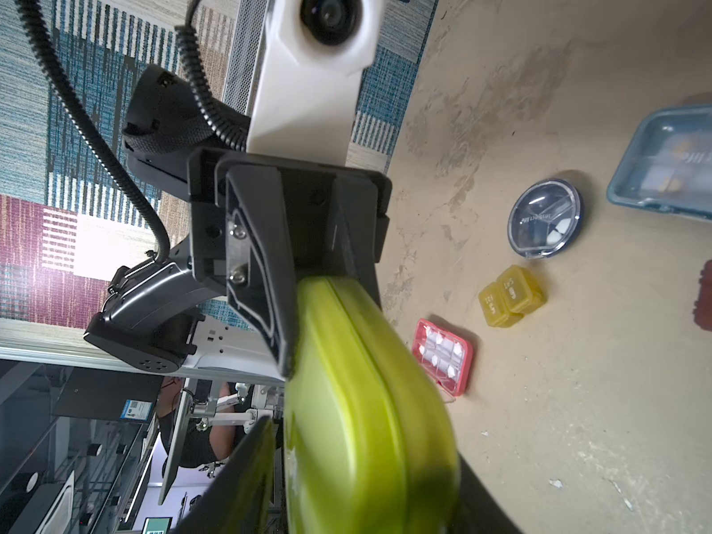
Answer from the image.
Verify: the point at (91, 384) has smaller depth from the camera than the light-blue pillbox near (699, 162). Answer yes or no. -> no
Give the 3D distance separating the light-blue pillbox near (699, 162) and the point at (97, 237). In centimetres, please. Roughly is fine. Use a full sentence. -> The Euclidean distance from the light-blue pillbox near (699, 162) to the point at (97, 237) measures 94 centimetres.
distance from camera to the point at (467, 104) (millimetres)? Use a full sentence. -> The distance from the camera to the point at (467, 104) is 485 millimetres.
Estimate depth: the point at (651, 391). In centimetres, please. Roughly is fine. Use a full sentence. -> The distance from the camera to the point at (651, 391) is 22 centimetres.
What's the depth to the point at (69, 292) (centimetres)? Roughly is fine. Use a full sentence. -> The point at (69, 292) lies at roughly 69 centimetres from the camera.
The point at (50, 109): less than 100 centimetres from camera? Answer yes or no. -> yes
